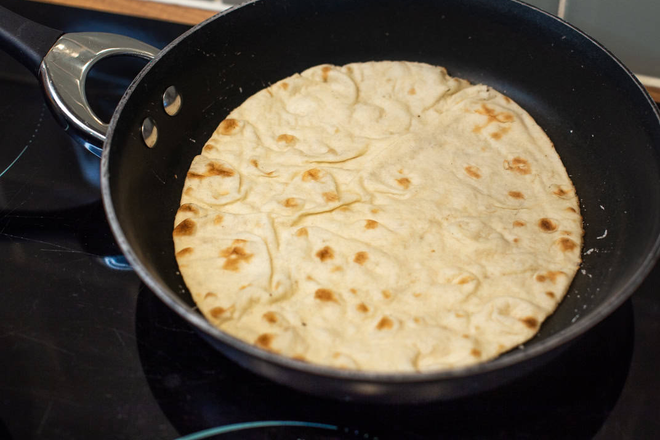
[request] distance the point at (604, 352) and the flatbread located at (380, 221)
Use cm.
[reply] Approximately 13.1 centimetres.
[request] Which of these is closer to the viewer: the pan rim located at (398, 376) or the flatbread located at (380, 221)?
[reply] The pan rim, I think.
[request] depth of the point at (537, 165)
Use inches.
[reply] I'd estimate 22.1 inches.
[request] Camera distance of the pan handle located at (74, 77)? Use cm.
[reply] Depth: 52.7 centimetres.
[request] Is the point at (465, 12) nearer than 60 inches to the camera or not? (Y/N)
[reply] Y
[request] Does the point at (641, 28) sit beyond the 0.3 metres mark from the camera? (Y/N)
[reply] Y
